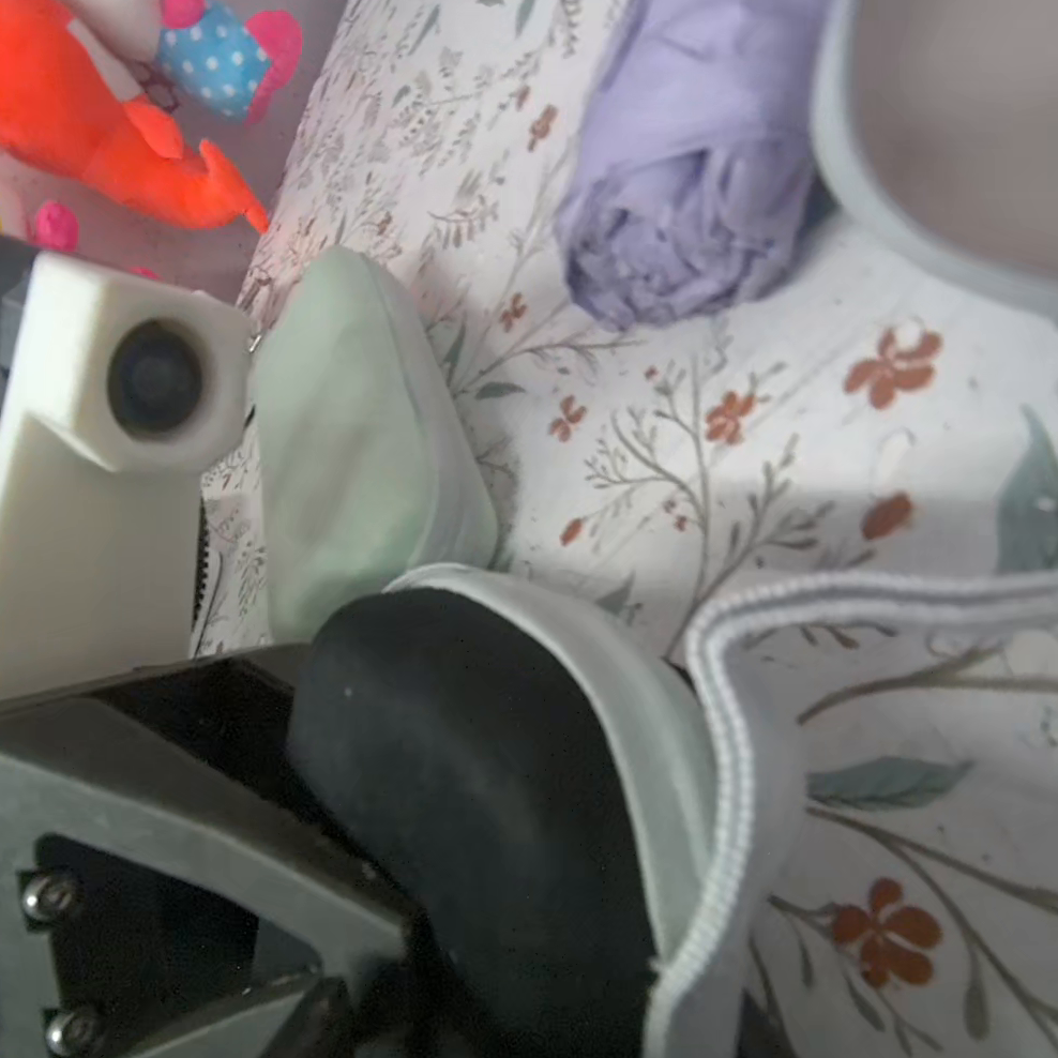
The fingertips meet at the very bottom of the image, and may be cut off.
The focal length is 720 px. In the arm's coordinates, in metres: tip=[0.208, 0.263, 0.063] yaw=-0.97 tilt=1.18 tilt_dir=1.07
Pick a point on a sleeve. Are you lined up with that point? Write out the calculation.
Sleeve: at (486, 831)
Where the gripper would land if lowered straight down: (528, 1025)
Error right in the picture ≈ 0.012 m (as if seen from straight overhead; perspective puts the point's pixel left of the landing spot)
Error up in the picture ≈ 0.018 m
Picture right, in the arm's axes = (cos(yaw), sin(yaw)) = (cos(-0.97), sin(-0.97)) = (0.565, -0.825)
Picture up, in the arm's axes = (-sin(yaw), cos(yaw)) = (0.825, 0.565)
Move = error right · picture right + error up · picture up = 0.012 · (0.565, -0.825) + 0.018 · (0.825, 0.565) = (0.022, 0.000) m
Goal = tip + move = (0.208, 0.263) + (0.022, 0.000) = (0.230, 0.263) m
Length of the move = √(0.022² + 0.000²) = 0.022 m
Lined up (within 0.02 m)? 0.022 ≥ 0.02, so no
